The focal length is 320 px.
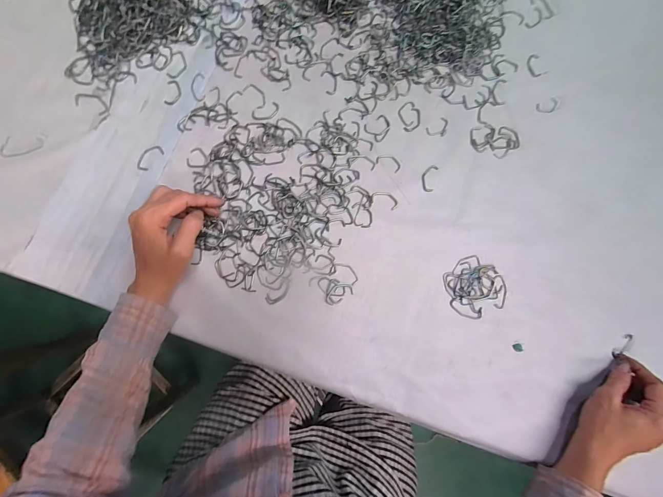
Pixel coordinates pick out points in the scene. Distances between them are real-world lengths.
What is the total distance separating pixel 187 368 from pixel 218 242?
0.88 m

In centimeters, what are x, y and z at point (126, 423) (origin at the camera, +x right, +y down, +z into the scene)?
(-19.4, 16.5, 30.3)

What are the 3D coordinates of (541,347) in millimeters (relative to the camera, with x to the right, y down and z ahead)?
(262, 123, 399)

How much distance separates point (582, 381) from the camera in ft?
1.28

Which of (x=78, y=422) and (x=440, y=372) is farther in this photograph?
(x=440, y=372)

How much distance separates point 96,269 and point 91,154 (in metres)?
0.14

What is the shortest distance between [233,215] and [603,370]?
1.630ft

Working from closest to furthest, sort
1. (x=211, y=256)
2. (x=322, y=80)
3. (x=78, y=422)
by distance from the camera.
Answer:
(x=78, y=422) < (x=211, y=256) < (x=322, y=80)

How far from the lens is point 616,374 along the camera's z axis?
389 millimetres

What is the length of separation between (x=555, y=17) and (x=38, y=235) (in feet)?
2.42

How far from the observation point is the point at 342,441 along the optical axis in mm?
448

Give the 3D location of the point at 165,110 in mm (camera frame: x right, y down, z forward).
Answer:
(-210, -175, 405)

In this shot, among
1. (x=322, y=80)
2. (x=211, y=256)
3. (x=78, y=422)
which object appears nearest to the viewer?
(x=78, y=422)

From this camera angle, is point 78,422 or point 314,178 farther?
point 314,178

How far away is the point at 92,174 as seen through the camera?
391mm

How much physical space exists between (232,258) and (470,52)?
1.384 ft

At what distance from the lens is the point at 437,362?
1.286 ft

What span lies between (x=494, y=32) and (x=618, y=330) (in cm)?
43.2

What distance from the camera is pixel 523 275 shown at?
1.346ft

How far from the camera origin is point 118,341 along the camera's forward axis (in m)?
0.31

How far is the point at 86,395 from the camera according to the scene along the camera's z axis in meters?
0.29

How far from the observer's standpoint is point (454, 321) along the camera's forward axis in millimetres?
398

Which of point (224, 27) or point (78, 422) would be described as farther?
point (224, 27)
